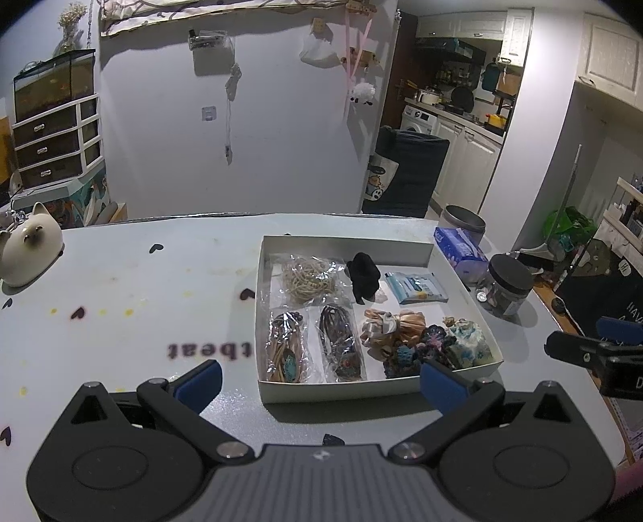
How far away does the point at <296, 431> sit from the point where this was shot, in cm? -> It's about 30.1 centimetres away.
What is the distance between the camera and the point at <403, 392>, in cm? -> It's about 33.4 centimetres away.
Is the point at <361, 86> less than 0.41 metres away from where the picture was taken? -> No.
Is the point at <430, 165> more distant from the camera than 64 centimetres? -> Yes.
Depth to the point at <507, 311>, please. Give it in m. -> The depth is 0.463 metres.
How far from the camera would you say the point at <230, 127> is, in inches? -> Looks like 38.7 inches.
